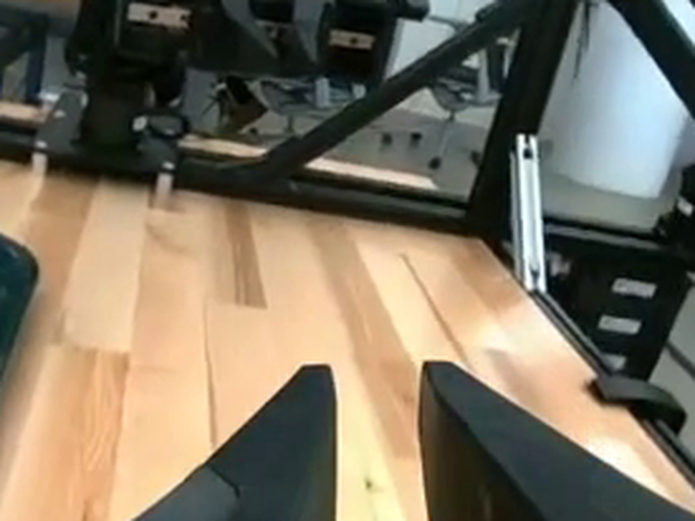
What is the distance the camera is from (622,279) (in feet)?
2.766

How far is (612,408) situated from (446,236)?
0.294 metres

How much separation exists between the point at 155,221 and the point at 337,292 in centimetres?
16.3

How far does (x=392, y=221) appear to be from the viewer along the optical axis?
31.27 inches

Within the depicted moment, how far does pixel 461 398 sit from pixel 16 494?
11.76 inches

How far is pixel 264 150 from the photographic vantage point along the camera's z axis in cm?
81.3

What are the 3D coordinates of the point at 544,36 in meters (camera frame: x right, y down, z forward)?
(0.175, -0.199, 0.735)

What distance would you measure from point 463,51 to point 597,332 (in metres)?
0.333

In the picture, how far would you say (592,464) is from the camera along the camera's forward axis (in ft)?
0.252

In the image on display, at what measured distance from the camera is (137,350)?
46.6 centimetres

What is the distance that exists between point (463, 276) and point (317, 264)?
137 mm

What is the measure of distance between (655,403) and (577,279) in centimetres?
29.4

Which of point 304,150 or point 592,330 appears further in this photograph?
point 592,330

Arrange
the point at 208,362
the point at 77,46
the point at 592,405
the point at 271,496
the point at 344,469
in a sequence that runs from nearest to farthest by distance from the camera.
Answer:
1. the point at 271,496
2. the point at 344,469
3. the point at 208,362
4. the point at 592,405
5. the point at 77,46

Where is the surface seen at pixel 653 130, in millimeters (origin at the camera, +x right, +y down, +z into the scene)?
(1364, -582, 3709)

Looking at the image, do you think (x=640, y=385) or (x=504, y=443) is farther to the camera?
(x=640, y=385)

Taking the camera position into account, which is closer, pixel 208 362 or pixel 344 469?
pixel 344 469

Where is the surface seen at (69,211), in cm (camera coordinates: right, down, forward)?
(-21.7, -3.9, 63.0)

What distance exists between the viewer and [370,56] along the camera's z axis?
57.7 cm

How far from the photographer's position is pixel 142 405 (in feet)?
1.372

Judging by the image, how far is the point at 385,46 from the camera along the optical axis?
0.579 metres

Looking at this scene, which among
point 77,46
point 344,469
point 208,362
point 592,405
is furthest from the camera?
point 77,46

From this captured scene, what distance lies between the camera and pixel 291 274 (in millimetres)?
625
